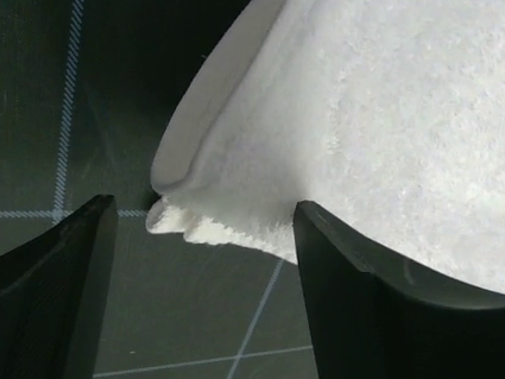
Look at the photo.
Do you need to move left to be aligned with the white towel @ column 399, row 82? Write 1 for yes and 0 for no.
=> 0
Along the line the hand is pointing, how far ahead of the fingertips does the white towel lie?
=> 3.4 cm
